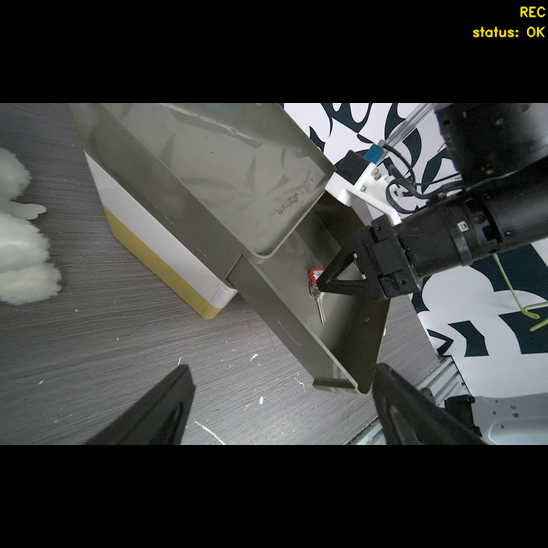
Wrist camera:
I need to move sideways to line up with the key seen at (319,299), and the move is 0.05 m right.
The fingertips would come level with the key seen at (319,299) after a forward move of 0.14 m.
